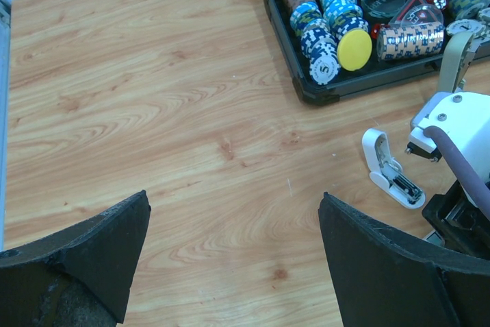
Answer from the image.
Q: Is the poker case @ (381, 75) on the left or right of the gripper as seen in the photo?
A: right
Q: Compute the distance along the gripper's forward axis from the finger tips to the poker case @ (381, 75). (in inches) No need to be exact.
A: 9 inches from the fingertips.
